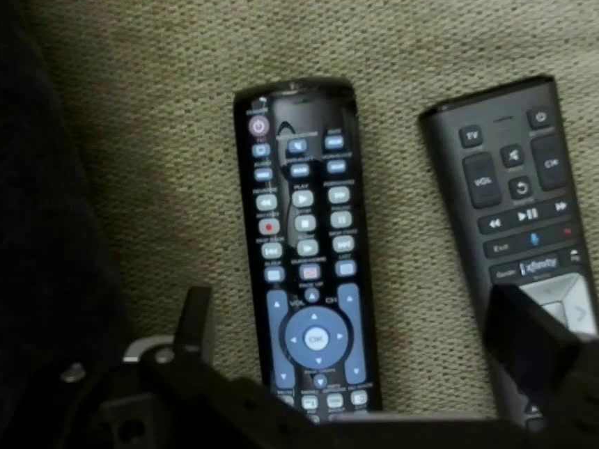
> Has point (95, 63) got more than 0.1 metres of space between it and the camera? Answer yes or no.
yes
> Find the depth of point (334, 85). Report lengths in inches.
The camera is 7.7 inches from point (334, 85).
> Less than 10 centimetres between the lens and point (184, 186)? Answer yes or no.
no
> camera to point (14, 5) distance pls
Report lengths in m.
Approximately 0.160 metres.
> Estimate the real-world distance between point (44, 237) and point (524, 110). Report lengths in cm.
About 17.6 centimetres, straight-line.
